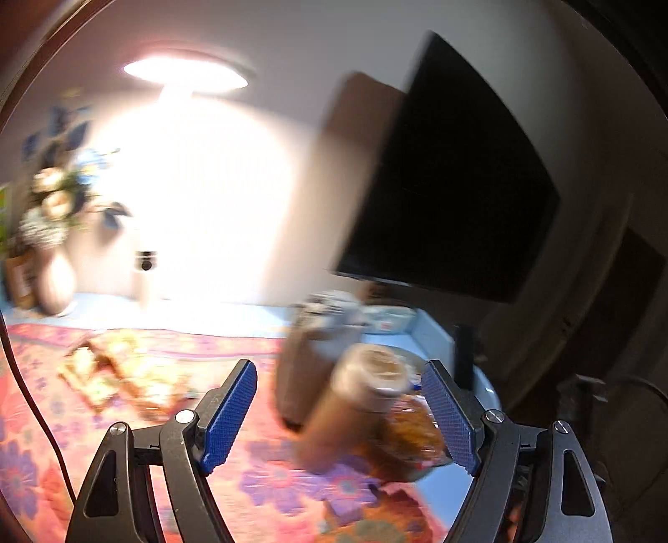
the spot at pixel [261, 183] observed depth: 18 inches
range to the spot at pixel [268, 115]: 15 inches
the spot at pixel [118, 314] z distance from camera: 14 inches
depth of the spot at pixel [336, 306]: 11 inches
